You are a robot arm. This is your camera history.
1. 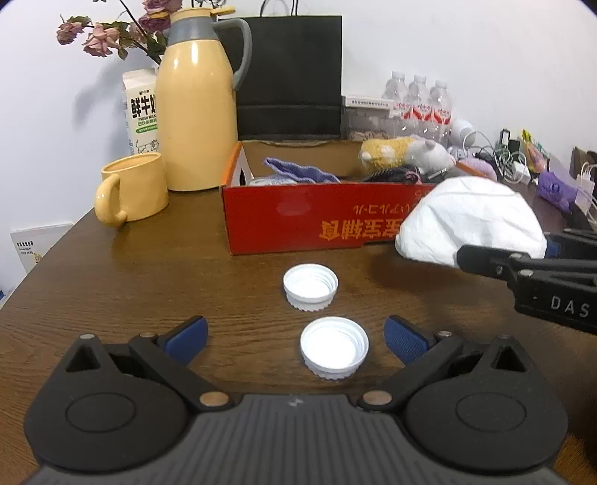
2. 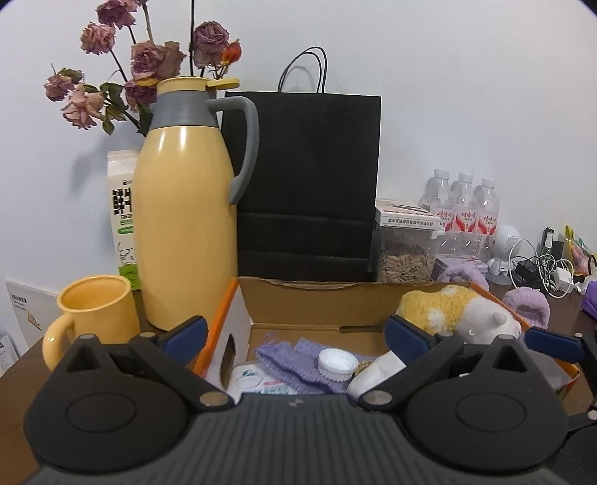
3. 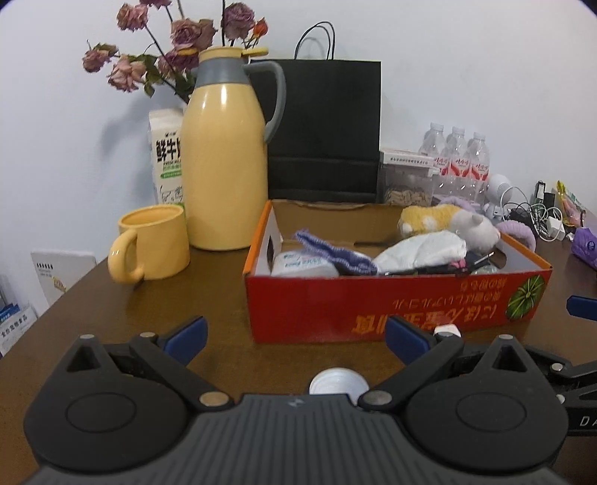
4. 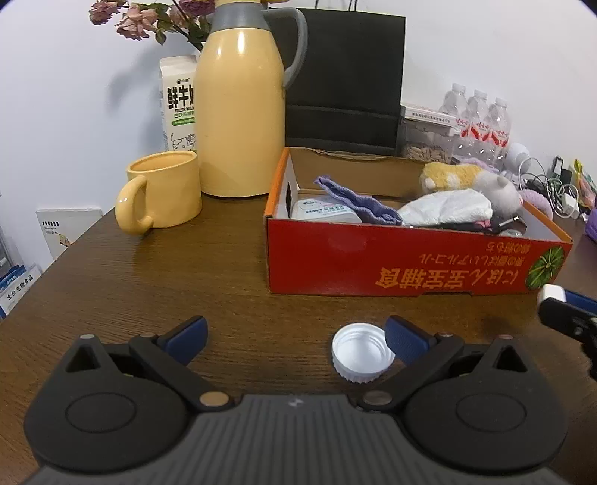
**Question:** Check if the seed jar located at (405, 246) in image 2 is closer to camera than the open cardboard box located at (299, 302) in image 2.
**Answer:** No.

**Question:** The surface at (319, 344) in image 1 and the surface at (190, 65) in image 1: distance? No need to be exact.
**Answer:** 16 inches.

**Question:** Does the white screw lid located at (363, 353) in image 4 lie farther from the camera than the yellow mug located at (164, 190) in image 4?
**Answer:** No.

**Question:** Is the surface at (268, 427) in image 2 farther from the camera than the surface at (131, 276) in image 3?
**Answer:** No.

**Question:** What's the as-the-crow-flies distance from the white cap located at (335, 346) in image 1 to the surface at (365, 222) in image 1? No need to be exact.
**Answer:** 5 inches.

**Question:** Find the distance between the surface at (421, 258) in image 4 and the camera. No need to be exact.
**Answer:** 8 inches.

